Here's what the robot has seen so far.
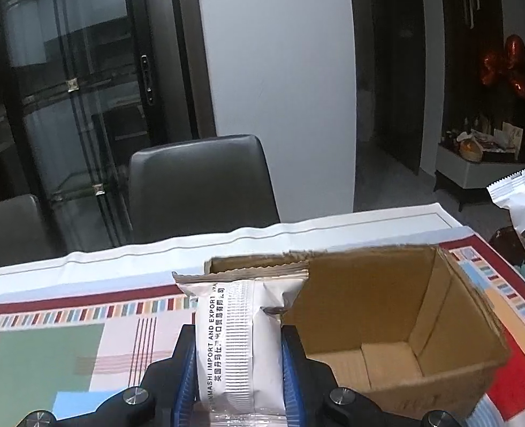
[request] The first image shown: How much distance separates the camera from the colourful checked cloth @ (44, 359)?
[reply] approximately 360 mm
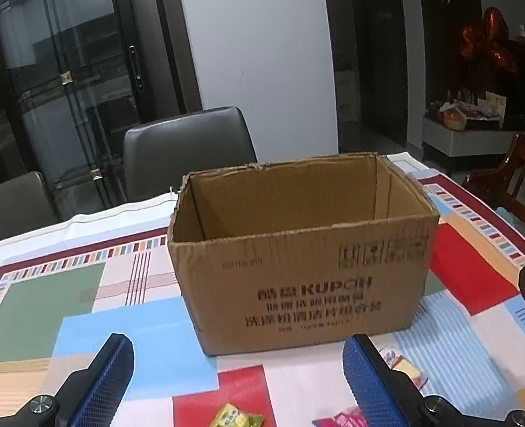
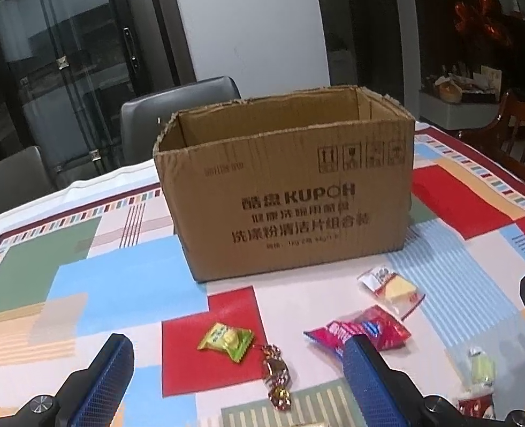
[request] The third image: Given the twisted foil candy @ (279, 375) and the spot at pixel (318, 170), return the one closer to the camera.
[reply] the twisted foil candy @ (279, 375)
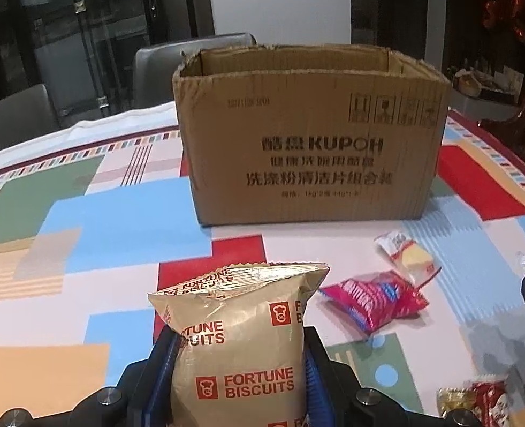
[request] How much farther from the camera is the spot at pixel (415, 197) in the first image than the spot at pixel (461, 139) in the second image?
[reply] 320 mm
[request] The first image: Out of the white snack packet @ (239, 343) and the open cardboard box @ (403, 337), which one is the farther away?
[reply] the open cardboard box
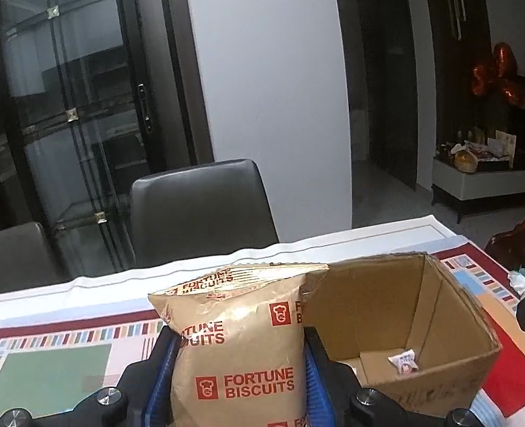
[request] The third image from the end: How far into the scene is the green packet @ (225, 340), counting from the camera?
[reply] approximately 262 mm
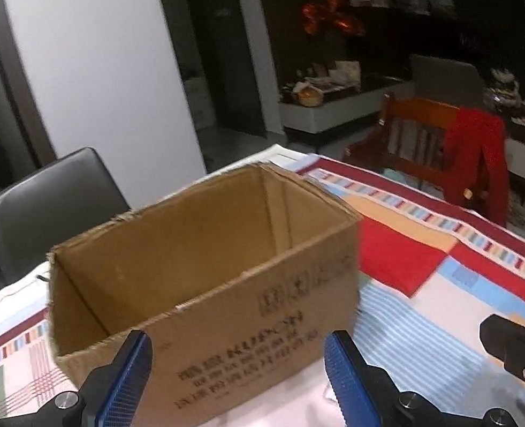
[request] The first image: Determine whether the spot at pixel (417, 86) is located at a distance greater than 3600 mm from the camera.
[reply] no
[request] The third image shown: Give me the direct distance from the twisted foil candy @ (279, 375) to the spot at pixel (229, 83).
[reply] approximately 885 mm
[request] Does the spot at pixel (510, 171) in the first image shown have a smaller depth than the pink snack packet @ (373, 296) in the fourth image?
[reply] no
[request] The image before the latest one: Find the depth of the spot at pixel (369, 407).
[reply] approximately 65 mm
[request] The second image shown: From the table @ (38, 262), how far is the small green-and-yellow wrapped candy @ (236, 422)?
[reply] approximately 522 mm
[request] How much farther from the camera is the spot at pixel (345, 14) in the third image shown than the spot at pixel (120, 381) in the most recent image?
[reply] 2936 mm
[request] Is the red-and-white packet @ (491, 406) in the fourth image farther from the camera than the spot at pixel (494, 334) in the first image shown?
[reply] no
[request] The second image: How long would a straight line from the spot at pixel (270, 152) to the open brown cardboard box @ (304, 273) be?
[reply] approximately 1263 mm
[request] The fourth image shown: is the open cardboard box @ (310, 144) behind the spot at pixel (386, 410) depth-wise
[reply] yes
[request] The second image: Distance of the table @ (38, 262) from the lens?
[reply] approximately 539 mm
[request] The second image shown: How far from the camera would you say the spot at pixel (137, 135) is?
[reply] approximately 909 mm
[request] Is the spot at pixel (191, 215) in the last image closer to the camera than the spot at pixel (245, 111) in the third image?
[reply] yes
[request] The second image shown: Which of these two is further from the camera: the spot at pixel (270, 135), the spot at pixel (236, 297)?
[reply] the spot at pixel (270, 135)
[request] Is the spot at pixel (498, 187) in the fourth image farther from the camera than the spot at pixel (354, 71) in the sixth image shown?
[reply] no
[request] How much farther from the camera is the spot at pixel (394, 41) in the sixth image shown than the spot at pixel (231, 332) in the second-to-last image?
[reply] 2726 mm
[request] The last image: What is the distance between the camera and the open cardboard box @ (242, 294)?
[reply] approximately 197 mm
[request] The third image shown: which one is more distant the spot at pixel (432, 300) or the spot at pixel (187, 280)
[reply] the spot at pixel (187, 280)
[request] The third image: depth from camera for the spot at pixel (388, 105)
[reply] approximately 311 mm
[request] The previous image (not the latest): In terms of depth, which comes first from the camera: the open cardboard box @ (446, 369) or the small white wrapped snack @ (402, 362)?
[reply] the open cardboard box
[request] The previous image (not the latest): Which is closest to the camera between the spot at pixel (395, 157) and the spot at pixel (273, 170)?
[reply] the spot at pixel (273, 170)
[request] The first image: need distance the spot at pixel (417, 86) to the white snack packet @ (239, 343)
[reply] approximately 2951 mm
